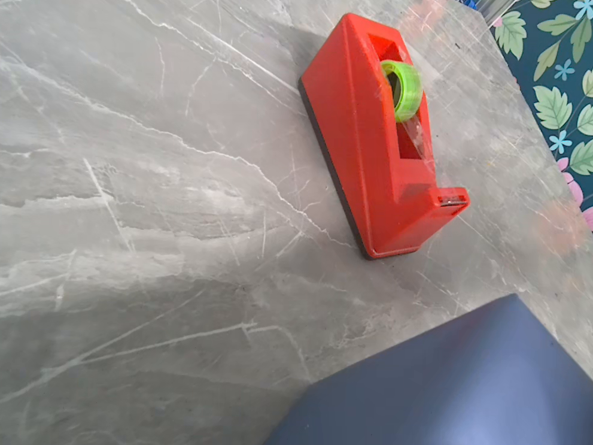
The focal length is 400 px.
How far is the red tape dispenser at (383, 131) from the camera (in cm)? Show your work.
True size ≈ 8.2 cm
Edges: (323, 156), (428, 113)
Size in pixels = √((428 − 323)² + (156 − 113)²) = 113 px
Distance = focal length × true size ÷ size in pixels = 400 × 8.2 ÷ 113 = 29.0 cm
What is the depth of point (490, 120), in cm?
53.0
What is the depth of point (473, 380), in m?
0.114
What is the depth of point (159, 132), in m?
0.239
